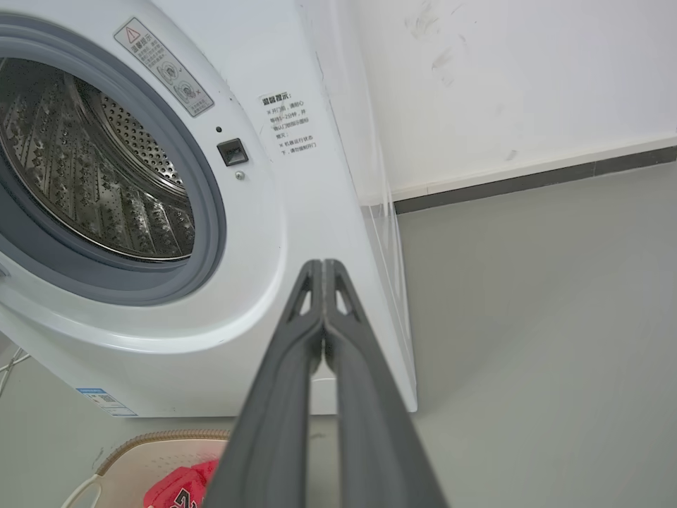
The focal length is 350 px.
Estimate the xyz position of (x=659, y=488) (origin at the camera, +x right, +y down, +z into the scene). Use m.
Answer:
(0.388, 0.283, 0.418)

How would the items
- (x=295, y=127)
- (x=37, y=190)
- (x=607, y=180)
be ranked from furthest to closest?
(x=607, y=180)
(x=37, y=190)
(x=295, y=127)

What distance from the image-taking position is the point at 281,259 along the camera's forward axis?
372 millimetres

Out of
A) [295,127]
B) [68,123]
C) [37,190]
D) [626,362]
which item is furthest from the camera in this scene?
[68,123]

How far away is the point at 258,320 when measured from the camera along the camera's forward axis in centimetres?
42.7

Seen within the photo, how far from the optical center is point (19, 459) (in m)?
0.72

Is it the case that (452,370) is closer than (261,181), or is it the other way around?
(261,181)

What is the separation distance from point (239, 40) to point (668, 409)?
67.4cm

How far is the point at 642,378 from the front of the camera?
1.697 ft

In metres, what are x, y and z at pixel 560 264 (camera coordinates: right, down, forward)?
(0.444, 0.022, 0.717)

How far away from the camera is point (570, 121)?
809 mm

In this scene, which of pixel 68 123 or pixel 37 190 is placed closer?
pixel 37 190

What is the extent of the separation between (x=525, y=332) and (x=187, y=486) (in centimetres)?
58.4

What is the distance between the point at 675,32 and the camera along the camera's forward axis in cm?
67.8

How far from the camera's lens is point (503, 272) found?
0.75 m

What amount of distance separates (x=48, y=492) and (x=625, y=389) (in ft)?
3.41

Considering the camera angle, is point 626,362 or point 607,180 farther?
point 607,180

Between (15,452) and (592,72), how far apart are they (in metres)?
1.54

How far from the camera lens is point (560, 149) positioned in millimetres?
855

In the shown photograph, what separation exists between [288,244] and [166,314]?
0.815 feet

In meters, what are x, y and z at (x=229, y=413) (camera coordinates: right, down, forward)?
(-0.195, 0.284, 0.612)

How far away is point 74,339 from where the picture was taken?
50.2cm

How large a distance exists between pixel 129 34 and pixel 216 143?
10.1 centimetres
